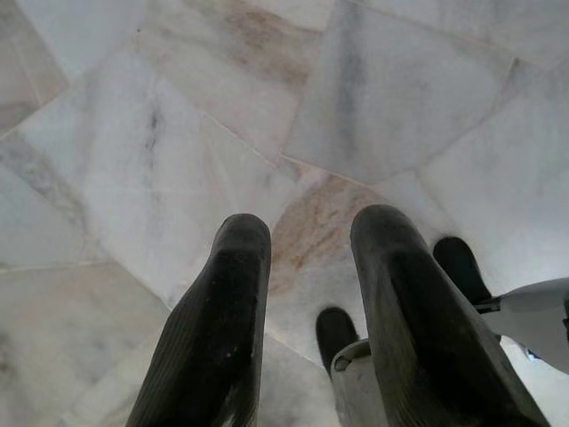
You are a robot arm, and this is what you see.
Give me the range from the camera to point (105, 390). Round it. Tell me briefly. Point (105, 390) has a depth from the camera of 66 cm.
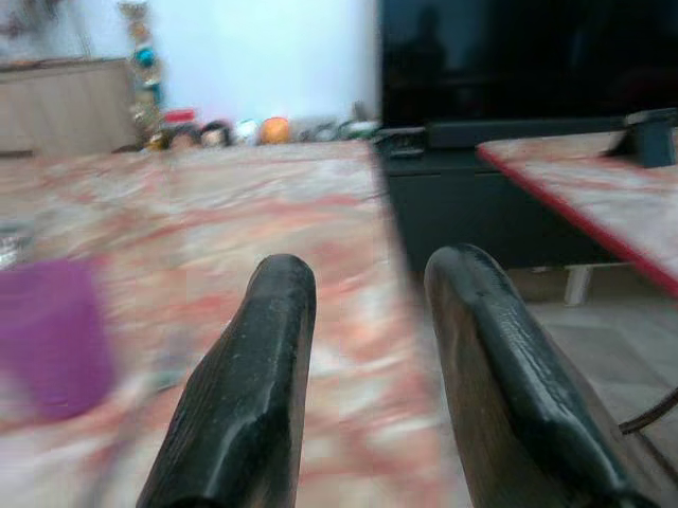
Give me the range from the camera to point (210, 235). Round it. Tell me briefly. Point (210, 235) has a depth from the camera of 50 cm.
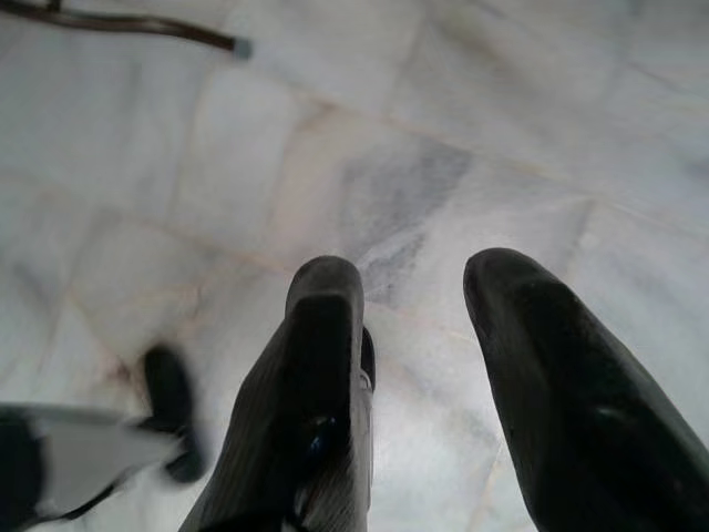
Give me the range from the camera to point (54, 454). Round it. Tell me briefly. Point (54, 454) has a depth from the camera of 34 cm.
